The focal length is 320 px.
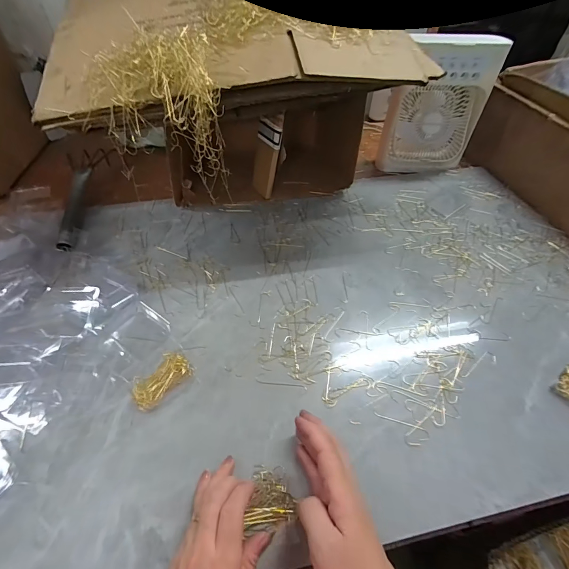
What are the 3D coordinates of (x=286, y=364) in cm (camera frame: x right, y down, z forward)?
(0.2, 10.4, 41.1)

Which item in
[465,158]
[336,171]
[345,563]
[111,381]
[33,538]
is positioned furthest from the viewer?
[465,158]

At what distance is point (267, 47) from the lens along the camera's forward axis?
0.41m

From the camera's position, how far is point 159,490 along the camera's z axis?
319 mm

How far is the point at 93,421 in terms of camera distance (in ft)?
1.20

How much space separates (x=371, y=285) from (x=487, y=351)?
17.9cm

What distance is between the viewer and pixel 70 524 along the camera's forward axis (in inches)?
11.90

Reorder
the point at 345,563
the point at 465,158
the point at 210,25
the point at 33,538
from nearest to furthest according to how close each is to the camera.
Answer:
1. the point at 345,563
2. the point at 33,538
3. the point at 210,25
4. the point at 465,158

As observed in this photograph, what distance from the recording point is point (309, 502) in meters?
0.26

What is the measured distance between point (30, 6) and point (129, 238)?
635 millimetres

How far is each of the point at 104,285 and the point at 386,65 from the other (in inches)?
20.02

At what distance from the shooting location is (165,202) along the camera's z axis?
64.6cm

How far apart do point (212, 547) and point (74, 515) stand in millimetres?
157

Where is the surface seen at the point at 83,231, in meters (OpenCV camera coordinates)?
(-0.360, -0.094, 0.567)

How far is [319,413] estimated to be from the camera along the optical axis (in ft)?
1.21

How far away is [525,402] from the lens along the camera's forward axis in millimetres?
385

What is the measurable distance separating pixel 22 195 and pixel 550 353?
2.955ft

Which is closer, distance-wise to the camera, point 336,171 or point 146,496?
point 146,496

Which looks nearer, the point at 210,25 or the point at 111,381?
the point at 111,381

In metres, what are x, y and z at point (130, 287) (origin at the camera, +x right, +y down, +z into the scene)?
(-0.237, 0.004, 0.487)

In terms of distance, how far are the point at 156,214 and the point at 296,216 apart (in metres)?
0.27

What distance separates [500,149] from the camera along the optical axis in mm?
721

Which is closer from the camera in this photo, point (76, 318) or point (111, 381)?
point (111, 381)
